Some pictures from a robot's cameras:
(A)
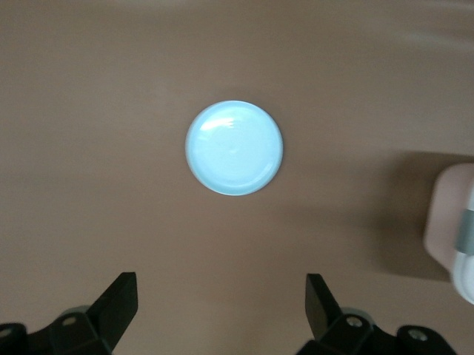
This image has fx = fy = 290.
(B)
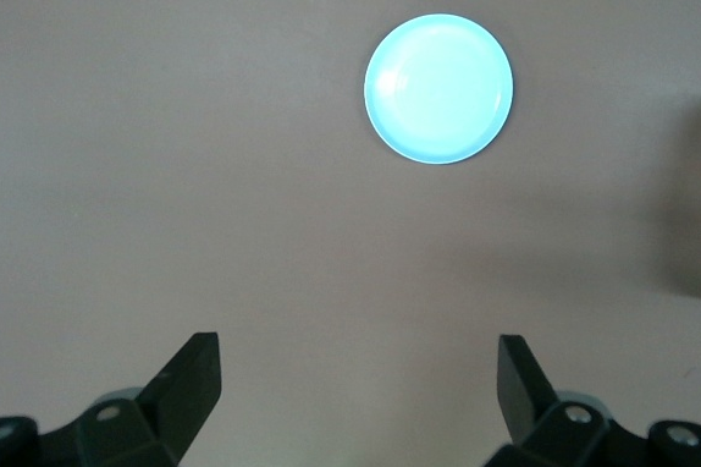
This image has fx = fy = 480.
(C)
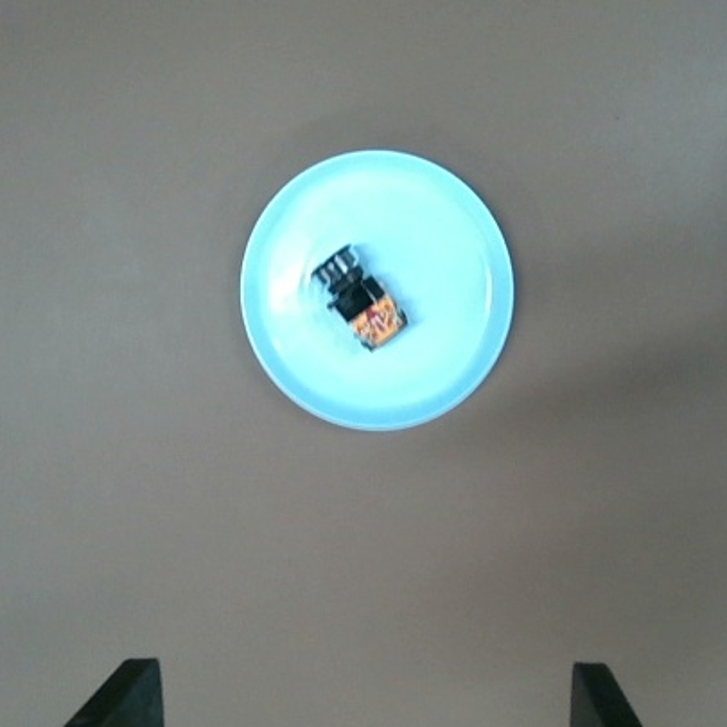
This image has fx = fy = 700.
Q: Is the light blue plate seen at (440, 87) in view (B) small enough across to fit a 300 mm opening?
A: yes
